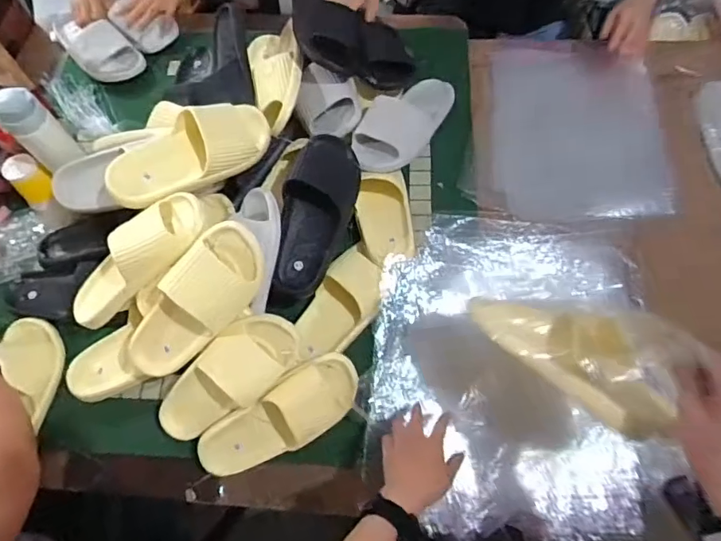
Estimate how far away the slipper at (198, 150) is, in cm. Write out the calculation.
Opposite edges: (104, 179), (268, 123)
True span across the view ≈ 26.8 cm
Span in pixels = √((268 − 104)² + (179 − 123)²) = 173 px
Focal length ≈ 490 px
Distance from the camera = focal length × true span ÷ span in pixels = 490 × 26.8 ÷ 173 = 75.9 cm
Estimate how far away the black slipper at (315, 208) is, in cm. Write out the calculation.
Opposite edges: (333, 136), (291, 302)
True span across the view ≈ 26.8 cm
Span in pixels = √((333 − 291)² + (302 − 136)²) = 171 px
Distance from the camera = focal length × true span ÷ span in pixels = 490 × 26.8 ÷ 171 = 76.8 cm
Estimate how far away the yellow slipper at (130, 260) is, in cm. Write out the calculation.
Opposite edges: (73, 315), (198, 199)
True span across the view ≈ 24.3 cm
Span in pixels = √((198 − 73)² + (315 − 199)²) = 171 px
Distance from the camera = focal length × true span ÷ span in pixels = 490 × 24.3 ÷ 171 = 69.6 cm
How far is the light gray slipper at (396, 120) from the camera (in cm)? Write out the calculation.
Opposite edges: (432, 78), (369, 172)
True span across the view ≈ 20.1 cm
Span in pixels = √((432 − 369)² + (172 − 78)²) = 113 px
Distance from the camera = focal length × true span ÷ span in pixels = 490 × 20.1 ÷ 113 = 87.2 cm
